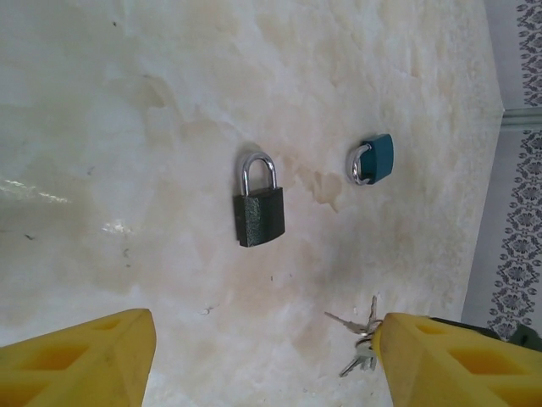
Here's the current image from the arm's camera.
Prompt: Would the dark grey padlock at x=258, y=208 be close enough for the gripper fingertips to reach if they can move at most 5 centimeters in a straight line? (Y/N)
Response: N

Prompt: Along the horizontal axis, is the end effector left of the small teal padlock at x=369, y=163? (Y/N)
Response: Y

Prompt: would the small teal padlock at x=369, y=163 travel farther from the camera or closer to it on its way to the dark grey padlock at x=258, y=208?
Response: closer

